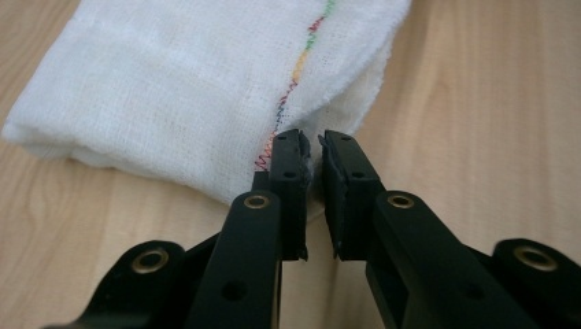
- Looking at this photo, is the spot at (315, 135) or the spot at (474, 69) farther from where the picture was taken?
- the spot at (474, 69)
- Check whether the distance from the camera to the spot at (344, 206) is below 0.04 m. Return a boolean.
- false
- Which of these is closer to the viewer: the spot at (125, 129) or the spot at (481, 41)?
- the spot at (125, 129)
- So is the spot at (250, 135) further from the camera than 0.2 m, would you say? Return a boolean.
- false
- Report the depth value at the spot at (261, 91). Give it in metres. Roughly is fine.
- about 0.11 m
- Can you measure the spot at (125, 129) to the spot at (474, 69) (metres)? Roughly is fine.
- about 0.14 m
